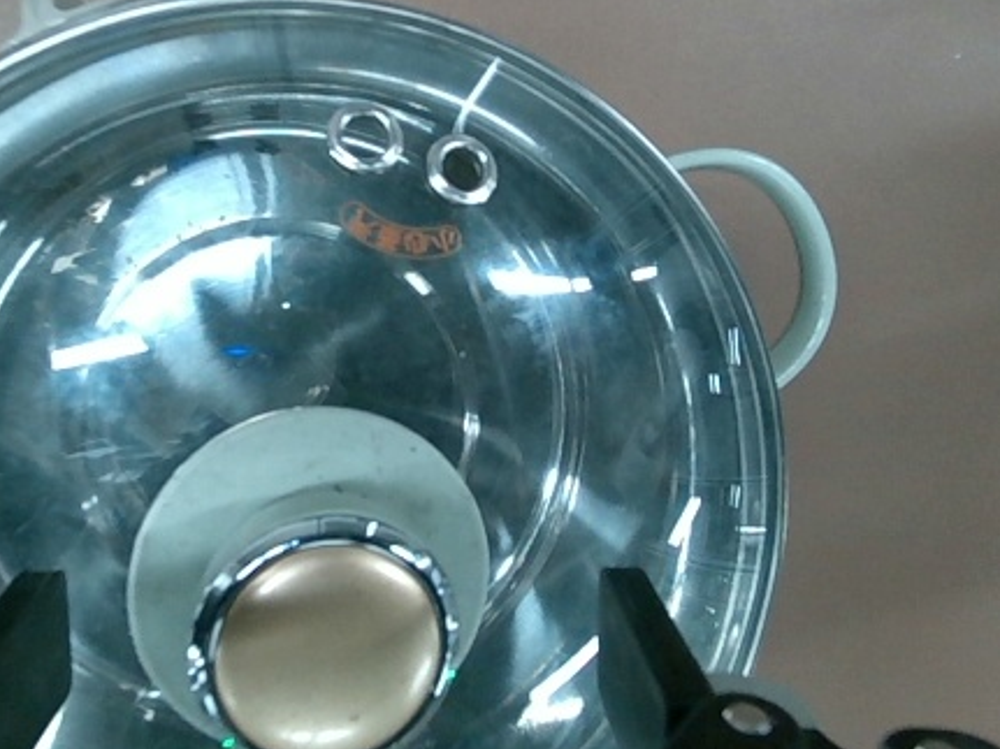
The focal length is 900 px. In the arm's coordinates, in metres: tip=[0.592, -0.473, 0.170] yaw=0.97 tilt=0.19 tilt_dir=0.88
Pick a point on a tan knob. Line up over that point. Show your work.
Tan knob: at (330, 645)
Spot straight below the gripper: (335, 588)
Offset right in the picture ≈ -0.002 m
Offset up in the picture ≈ -0.005 m
Picture right, in the arm's axes = (cos(yaw), sin(yaw)) = (cos(0.97), sin(0.97)) = (0.565, 0.825)
Picture up, in the arm's axes = (-sin(yaw), cos(yaw)) = (-0.825, 0.565)
Move = offset right * picture right + offset up * picture up = -0.002 * (0.565, 0.825) + (-0.005) * (-0.825, 0.565) = (0.003, -0.004) m
Target = tip + move = (0.592, -0.473) + (0.003, -0.004) = (0.595, -0.477) m
Length of the move = sqrt(0.003^2 + (-0.004)^2) = 0.005 m
Lined up before moving (within 0.02 m)? 0.005 < 0.02, so yes
